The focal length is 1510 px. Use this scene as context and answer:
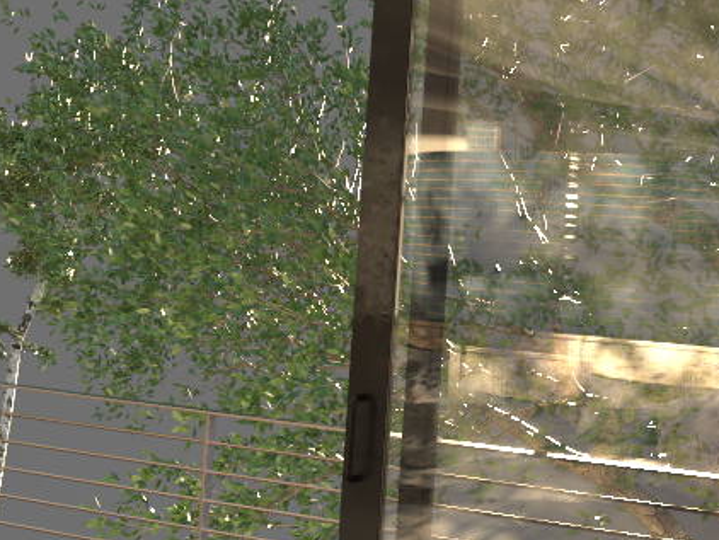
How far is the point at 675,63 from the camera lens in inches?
106

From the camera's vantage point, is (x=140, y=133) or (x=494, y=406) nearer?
(x=494, y=406)

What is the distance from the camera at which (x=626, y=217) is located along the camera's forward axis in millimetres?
2736

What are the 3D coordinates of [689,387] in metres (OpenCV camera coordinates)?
(0.59, 0.21, 2.68)

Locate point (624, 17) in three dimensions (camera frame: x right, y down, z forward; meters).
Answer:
(0.49, -0.47, 2.74)

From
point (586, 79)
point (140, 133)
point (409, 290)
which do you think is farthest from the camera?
point (140, 133)

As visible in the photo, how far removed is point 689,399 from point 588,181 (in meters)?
0.43

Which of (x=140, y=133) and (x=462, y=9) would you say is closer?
(x=462, y=9)

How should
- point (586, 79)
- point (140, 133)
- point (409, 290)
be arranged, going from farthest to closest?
1. point (140, 133)
2. point (409, 290)
3. point (586, 79)

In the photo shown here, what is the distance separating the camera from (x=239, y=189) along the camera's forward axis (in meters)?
8.56

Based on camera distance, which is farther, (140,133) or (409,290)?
(140,133)

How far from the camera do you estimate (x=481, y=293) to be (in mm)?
2879

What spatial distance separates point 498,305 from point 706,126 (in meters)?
0.52

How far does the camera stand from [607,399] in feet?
9.03

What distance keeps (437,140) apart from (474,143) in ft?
0.27

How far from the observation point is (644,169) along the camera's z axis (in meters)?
2.72

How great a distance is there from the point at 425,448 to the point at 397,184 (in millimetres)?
512

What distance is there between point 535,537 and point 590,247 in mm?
541

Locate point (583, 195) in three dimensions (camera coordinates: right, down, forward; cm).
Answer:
(42, -14, 278)

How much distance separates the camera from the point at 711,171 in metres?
2.66

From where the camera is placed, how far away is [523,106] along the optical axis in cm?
284

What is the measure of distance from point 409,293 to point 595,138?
1.59 feet

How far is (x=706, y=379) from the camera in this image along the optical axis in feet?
8.73
